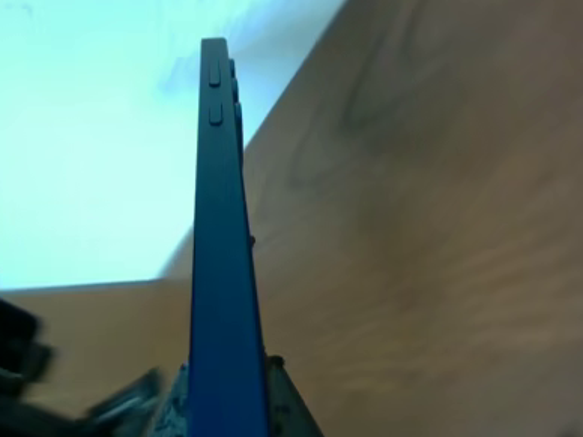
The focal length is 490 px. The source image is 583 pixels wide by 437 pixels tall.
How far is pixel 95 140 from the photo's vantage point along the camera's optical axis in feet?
1.890

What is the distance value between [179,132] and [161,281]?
51.7 cm

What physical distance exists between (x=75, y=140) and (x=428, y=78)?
0.402 metres

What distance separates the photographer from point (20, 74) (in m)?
0.452

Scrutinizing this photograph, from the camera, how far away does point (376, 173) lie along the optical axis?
46.1cm

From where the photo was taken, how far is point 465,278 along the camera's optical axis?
381 mm

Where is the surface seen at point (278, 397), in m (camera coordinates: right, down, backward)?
(-0.002, 0.030, -0.082)

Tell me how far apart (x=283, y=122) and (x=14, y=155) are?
33.4 cm

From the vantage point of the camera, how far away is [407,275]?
1.411 feet

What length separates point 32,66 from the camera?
448 millimetres

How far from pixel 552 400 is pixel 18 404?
0.318m

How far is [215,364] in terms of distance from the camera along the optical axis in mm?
75

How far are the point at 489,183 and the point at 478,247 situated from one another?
45 millimetres

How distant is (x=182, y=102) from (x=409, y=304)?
13.00 inches

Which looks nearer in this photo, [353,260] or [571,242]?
[571,242]

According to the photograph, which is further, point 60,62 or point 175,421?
point 60,62

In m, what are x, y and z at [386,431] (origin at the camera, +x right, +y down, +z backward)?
(0.084, 0.192, -0.451)

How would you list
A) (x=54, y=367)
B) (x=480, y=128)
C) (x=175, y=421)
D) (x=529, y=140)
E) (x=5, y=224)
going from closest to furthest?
(x=175, y=421)
(x=529, y=140)
(x=480, y=128)
(x=5, y=224)
(x=54, y=367)

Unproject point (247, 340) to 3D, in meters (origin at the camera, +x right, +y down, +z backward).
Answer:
(-0.007, 0.020, -0.079)

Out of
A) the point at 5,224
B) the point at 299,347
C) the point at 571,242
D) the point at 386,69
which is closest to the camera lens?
the point at 571,242

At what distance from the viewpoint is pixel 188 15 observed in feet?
1.482

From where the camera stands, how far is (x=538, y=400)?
1.101ft

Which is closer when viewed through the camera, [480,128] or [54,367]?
[480,128]
